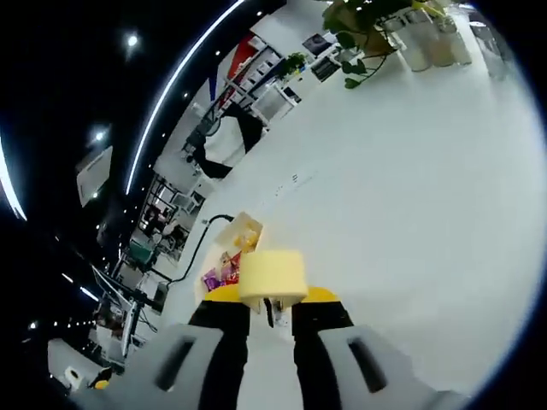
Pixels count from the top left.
Any idea how far the point at (x=309, y=263) is from the point at (x=375, y=290)? (Unit: m)
0.09 m

Let me check the distance from the point at (x=214, y=135) to the point at (x=177, y=108). (Unit: m)
4.55 m

Depth-wise, the point at (x=277, y=51) or the point at (x=177, y=108): which comes first?
the point at (x=277, y=51)

How far into the scene is the point at (x=214, y=135), counting from the camera? (Unit: m)
1.00 m

